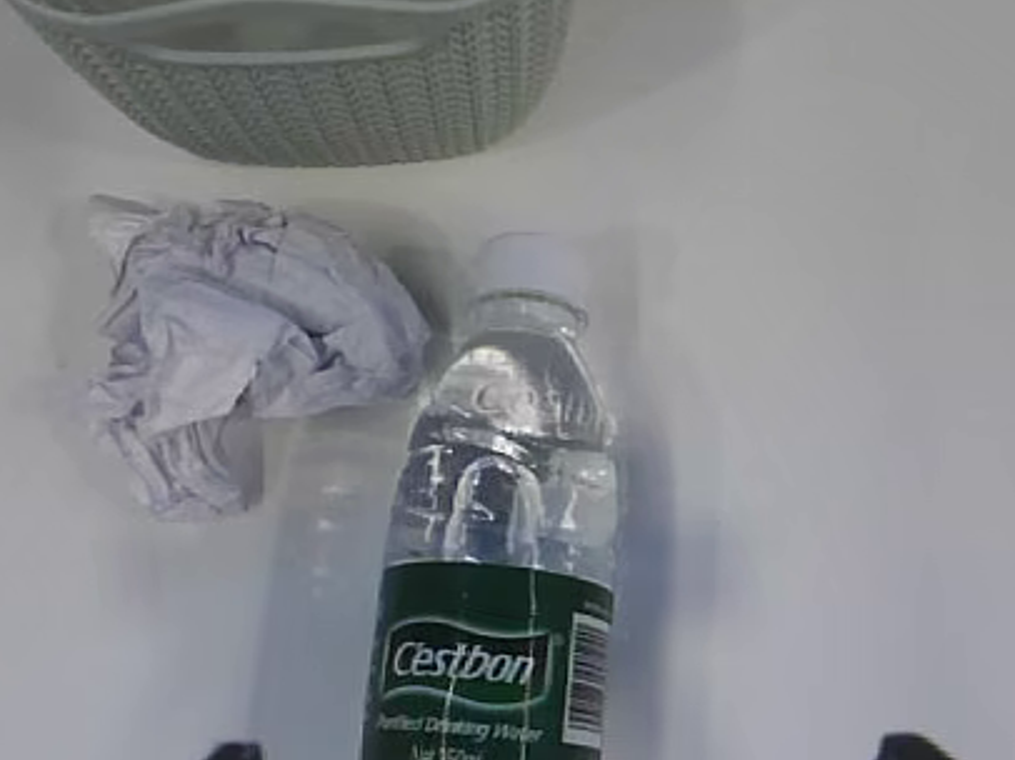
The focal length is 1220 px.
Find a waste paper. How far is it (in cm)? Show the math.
Location: (246, 341)
Edge pixels: (106, 357), (426, 357)
Apparent size = 426 − 106 = 320 px
Real size ≈ 8.7 cm
Distance = focal length × real size ÷ apparent size = 1220 × 8.7 ÷ 320 = 33.2 cm
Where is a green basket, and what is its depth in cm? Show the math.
Location: (296, 68)
Edge pixels: (71, 66), (556, 66)
Apparent size = 556 − 71 = 485 px
Real size ≈ 12.6 cm
Distance = focal length × real size ÷ apparent size = 1220 × 12.6 ÷ 485 = 31.7 cm
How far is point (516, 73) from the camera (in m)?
0.329
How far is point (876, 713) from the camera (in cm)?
33.6
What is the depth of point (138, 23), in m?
0.283
